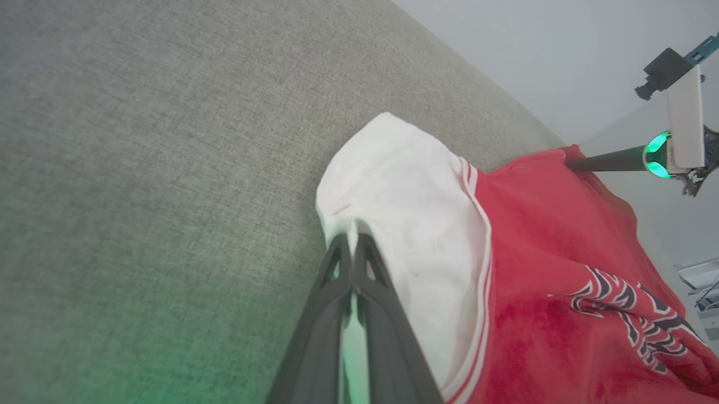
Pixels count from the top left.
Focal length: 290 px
Which object, the point at x=348, y=96 or the point at x=121, y=144, has more distance to the camera?
(a) the point at x=121, y=144
(b) the point at x=348, y=96
(b)
Which object, the point at x=155, y=398 or the point at x=203, y=165, has more distance to the camera?
(a) the point at x=155, y=398
(b) the point at x=203, y=165
(b)
Which object, the white sleeve at pixel x=405, y=183 or the point at x=517, y=71, has more distance to the camera?
(a) the white sleeve at pixel x=405, y=183
(b) the point at x=517, y=71
(b)
Which object, the point at x=90, y=73 or the point at x=277, y=76, has more distance to the camera?
(a) the point at x=90, y=73
(b) the point at x=277, y=76
(b)
